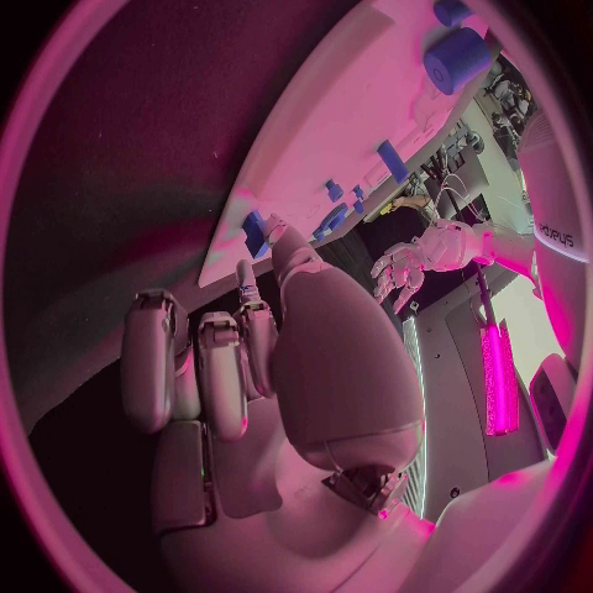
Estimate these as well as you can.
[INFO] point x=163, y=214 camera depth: 7 centimetres
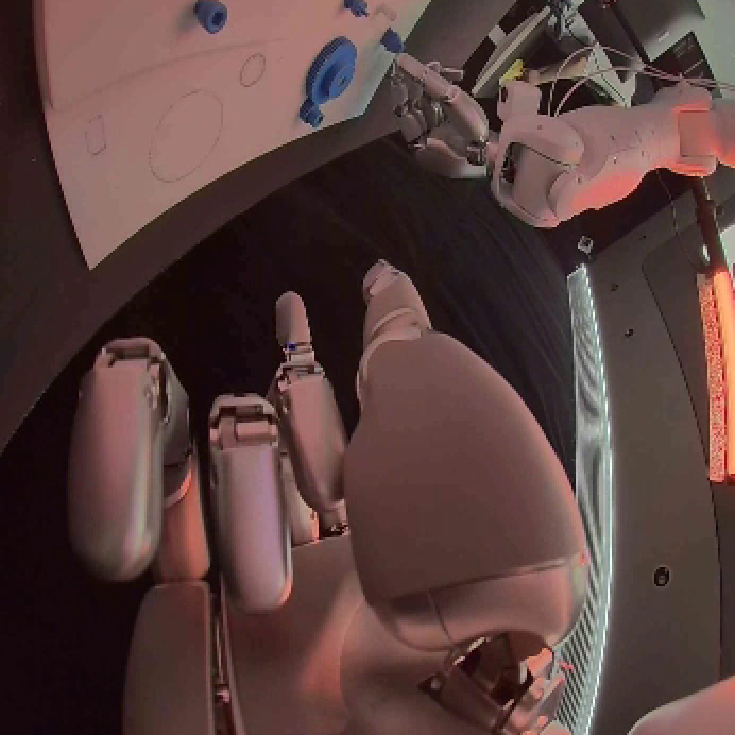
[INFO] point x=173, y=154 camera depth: 15 centimetres
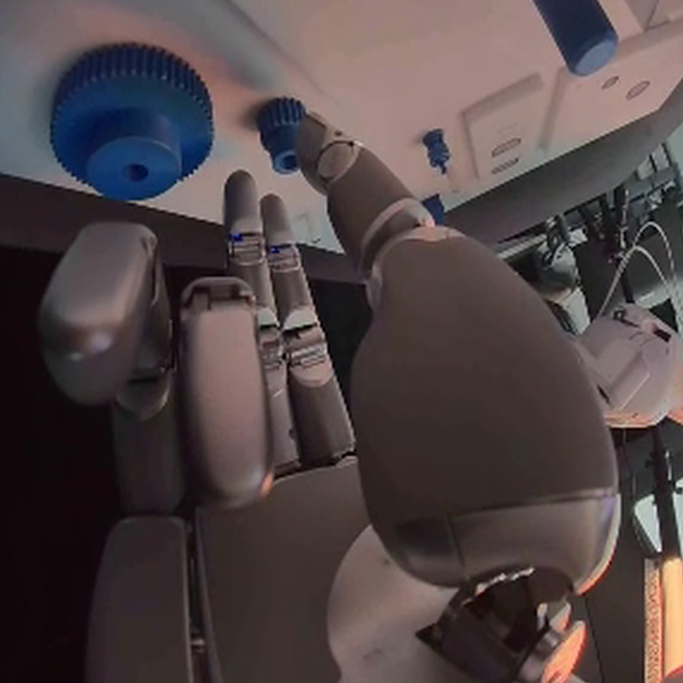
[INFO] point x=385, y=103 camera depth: 13 centimetres
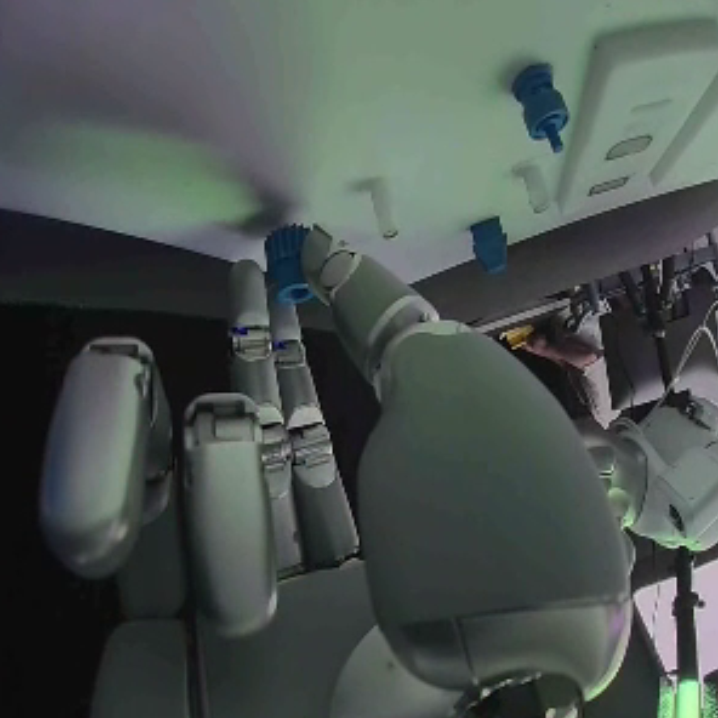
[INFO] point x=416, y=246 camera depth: 20 centimetres
